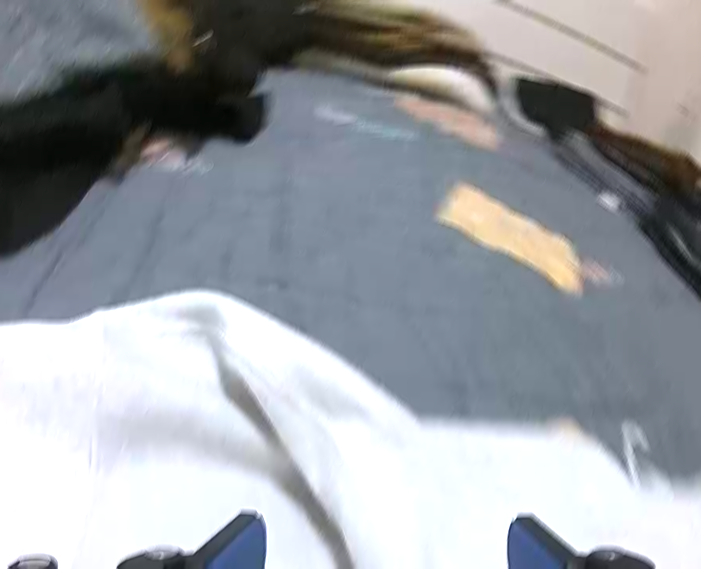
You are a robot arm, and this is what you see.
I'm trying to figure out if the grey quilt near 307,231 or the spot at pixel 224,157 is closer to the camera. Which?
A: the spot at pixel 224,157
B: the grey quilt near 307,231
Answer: B
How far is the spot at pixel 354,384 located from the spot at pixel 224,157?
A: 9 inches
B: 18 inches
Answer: B
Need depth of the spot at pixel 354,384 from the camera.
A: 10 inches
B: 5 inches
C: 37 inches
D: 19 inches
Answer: A
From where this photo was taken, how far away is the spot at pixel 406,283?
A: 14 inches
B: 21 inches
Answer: B
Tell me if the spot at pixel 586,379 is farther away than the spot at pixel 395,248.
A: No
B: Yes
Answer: A
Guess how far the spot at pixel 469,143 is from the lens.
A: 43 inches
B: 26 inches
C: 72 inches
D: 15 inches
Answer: A
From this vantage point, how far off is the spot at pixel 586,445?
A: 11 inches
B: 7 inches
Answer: A
